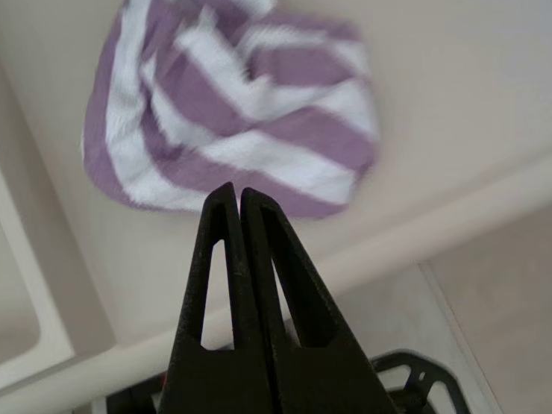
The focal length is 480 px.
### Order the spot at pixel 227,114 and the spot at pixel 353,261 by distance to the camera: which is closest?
the spot at pixel 227,114

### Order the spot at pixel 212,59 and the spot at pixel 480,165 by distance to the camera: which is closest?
the spot at pixel 212,59

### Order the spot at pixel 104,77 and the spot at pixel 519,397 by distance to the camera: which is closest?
the spot at pixel 104,77

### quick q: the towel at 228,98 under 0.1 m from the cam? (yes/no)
no

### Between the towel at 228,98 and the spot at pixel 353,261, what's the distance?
0.140 m

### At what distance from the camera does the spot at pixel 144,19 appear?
0.288 m

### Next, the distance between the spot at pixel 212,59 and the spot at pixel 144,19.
0.060 m

